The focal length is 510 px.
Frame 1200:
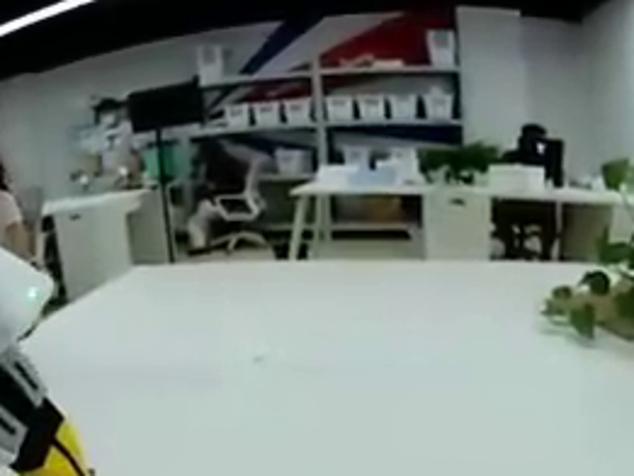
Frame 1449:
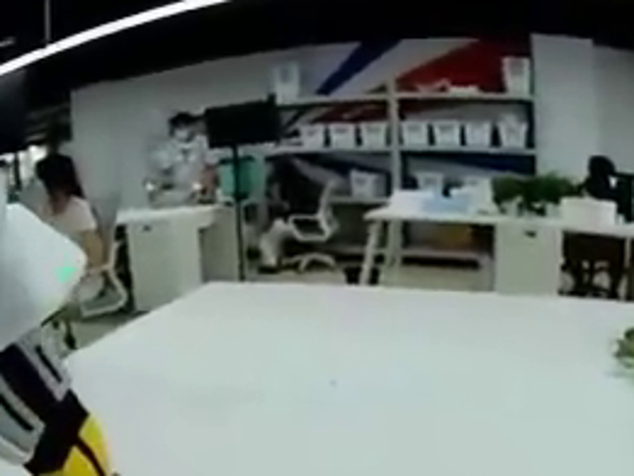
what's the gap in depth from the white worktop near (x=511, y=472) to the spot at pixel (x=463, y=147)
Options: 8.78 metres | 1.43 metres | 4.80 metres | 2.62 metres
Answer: 4.80 metres
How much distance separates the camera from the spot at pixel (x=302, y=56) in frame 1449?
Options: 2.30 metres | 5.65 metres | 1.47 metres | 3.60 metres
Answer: 5.65 metres
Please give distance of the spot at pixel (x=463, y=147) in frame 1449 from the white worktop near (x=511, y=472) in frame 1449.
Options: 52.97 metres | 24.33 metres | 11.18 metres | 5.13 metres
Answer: 5.13 metres
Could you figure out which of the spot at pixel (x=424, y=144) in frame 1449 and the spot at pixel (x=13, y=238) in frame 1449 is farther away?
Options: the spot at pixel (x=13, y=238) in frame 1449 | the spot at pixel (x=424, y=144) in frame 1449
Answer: the spot at pixel (x=424, y=144) in frame 1449
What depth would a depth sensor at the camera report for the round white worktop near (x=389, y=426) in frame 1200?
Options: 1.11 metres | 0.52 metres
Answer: 0.52 metres
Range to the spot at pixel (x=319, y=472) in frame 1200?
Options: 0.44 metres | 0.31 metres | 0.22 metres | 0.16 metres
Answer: 0.44 metres
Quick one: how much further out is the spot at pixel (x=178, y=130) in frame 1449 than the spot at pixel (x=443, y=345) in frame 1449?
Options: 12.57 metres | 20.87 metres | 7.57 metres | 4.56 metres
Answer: 4.56 metres
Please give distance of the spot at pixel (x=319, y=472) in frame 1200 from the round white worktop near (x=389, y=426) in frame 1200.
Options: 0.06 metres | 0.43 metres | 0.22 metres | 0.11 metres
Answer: 0.11 metres
